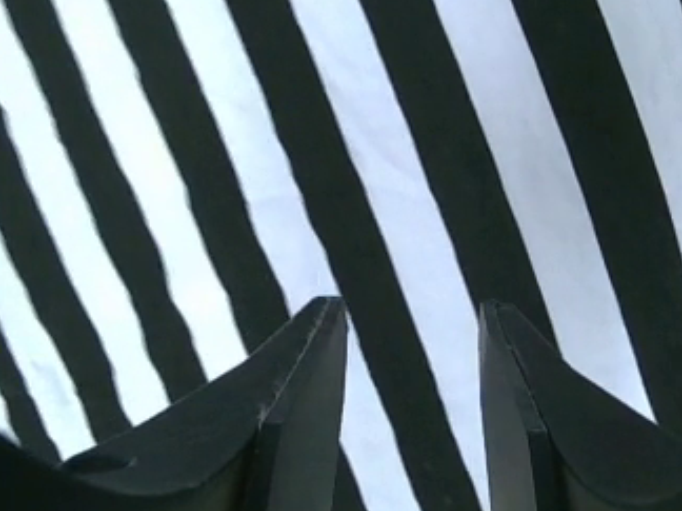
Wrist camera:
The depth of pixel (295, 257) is 24 cm.
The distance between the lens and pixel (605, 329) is 21 cm.
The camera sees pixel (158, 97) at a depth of 25 cm.
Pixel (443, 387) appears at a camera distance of 23 cm.
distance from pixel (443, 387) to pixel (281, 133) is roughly 9 cm
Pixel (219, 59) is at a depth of 24 cm.
